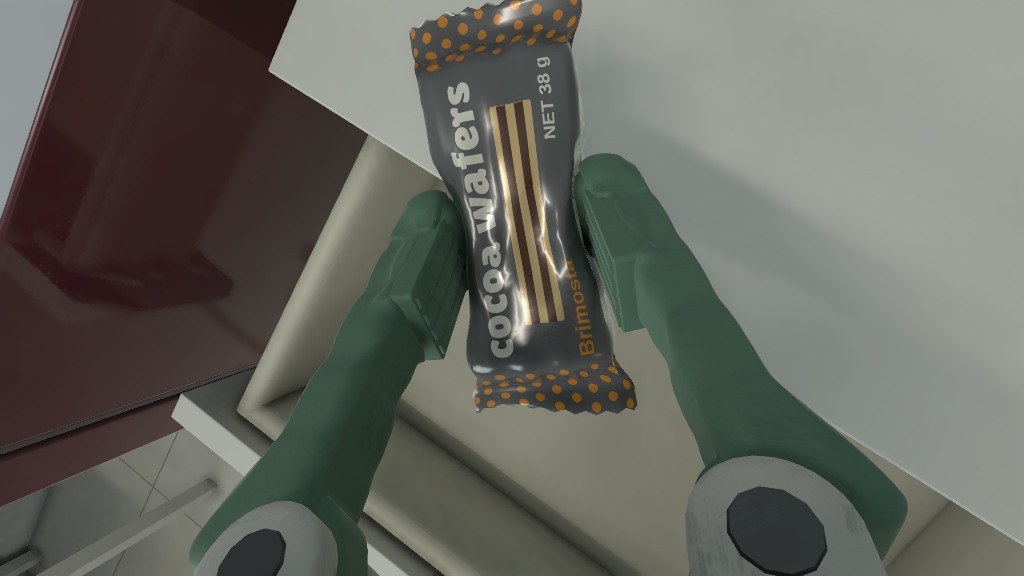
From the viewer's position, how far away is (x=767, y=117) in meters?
0.17

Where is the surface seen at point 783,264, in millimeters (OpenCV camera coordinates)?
(100, -9, 179)

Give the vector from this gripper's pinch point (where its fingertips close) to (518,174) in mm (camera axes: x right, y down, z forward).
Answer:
(-1, -10, -15)

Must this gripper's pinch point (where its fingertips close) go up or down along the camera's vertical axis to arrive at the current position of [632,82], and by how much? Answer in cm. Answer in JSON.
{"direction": "up", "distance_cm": 6.0}

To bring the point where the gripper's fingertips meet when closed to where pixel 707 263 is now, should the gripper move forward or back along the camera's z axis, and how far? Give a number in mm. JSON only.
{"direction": "forward", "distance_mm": 51}

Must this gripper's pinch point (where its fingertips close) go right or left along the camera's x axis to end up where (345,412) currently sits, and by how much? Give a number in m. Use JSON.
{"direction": "left", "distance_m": 0.033}

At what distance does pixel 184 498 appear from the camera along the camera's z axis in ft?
4.43

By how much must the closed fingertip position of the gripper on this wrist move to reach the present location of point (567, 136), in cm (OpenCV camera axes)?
(1.0, -1.9, -1.7)

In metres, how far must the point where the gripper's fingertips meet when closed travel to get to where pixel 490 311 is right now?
0.03

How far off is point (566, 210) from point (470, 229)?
25mm

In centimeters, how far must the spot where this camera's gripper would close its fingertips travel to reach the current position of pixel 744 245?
9.6

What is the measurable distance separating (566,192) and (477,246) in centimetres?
2.6

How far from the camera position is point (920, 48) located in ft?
0.53

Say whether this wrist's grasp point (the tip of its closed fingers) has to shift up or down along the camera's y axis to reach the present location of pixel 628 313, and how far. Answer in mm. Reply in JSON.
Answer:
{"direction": "down", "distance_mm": 24}

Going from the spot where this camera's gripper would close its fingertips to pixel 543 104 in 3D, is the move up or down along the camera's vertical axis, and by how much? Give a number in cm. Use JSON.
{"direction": "up", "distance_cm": 2.6}

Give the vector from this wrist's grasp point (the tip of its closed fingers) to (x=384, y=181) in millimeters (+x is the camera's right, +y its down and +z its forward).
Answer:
(-77, -43, 145)

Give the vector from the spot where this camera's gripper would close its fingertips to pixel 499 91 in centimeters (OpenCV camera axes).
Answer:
(-0.6, -3.0, -1.7)

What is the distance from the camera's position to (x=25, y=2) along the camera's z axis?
0.19m

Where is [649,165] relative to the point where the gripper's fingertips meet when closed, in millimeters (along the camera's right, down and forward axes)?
(50, -29, 52)

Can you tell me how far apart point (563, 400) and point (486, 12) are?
10.8cm
